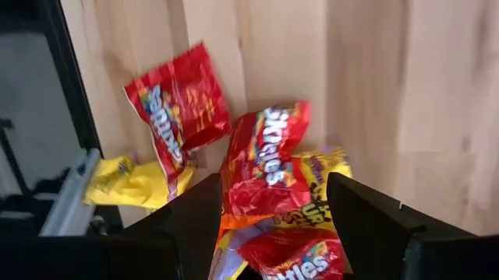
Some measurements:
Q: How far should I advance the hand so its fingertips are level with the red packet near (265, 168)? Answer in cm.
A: Approx. 3.9 centimeters.
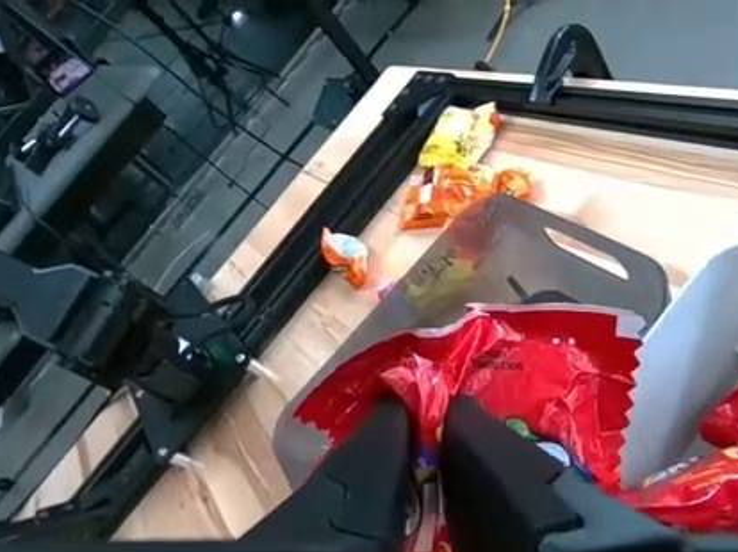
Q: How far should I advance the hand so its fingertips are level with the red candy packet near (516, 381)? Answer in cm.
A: Approx. 2.1 centimeters.
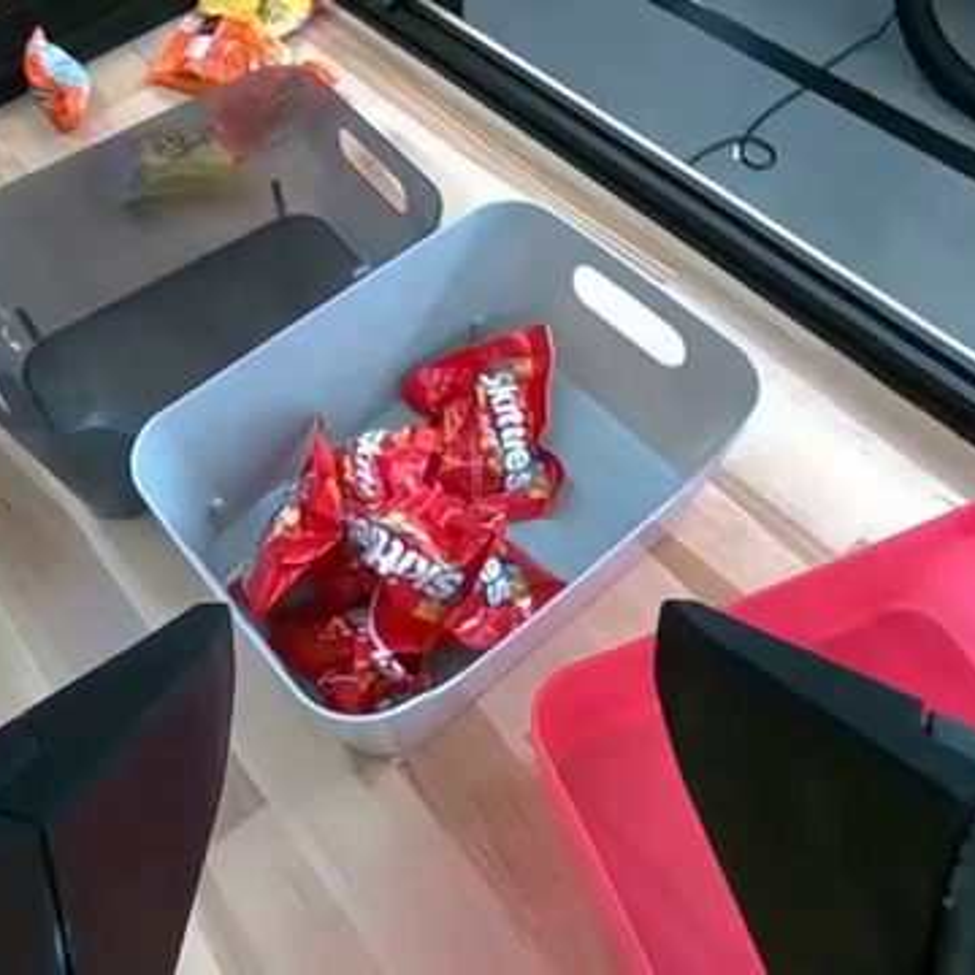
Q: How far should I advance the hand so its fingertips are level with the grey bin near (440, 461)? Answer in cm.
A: Approx. 25.5 centimeters.
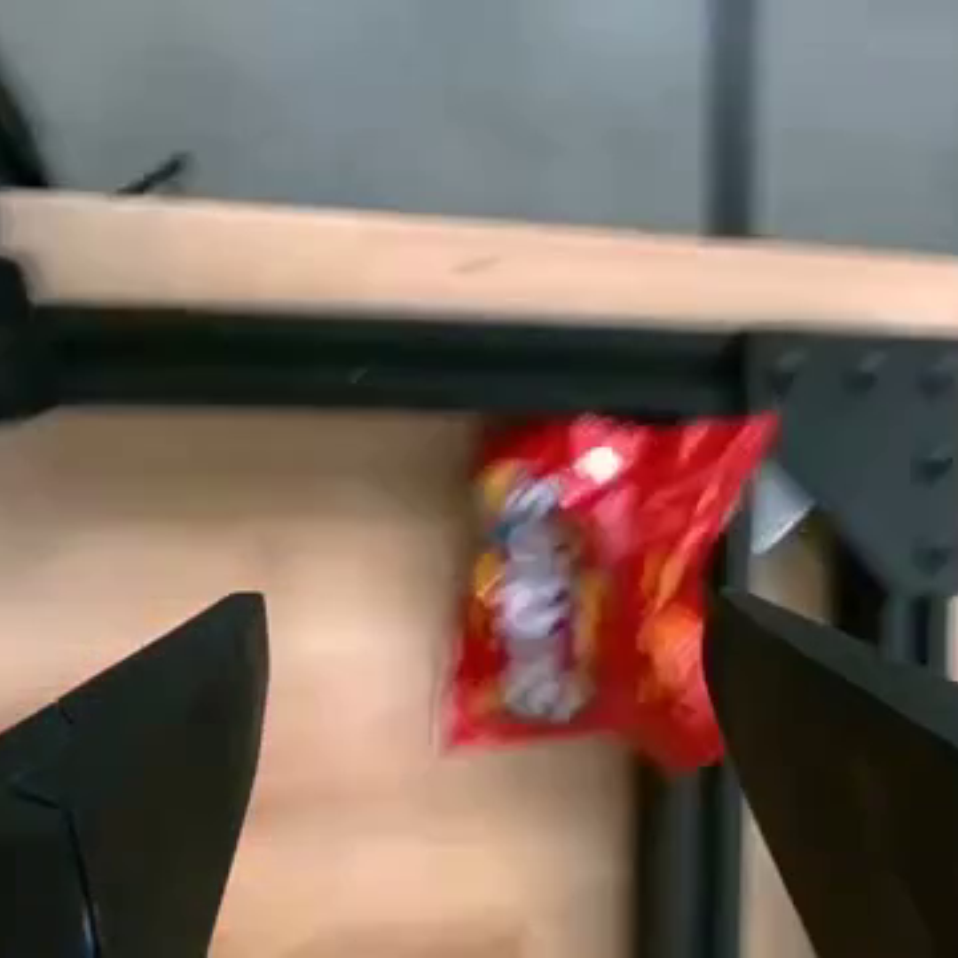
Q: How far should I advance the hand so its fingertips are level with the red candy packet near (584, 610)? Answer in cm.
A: Approx. 6.3 centimeters.
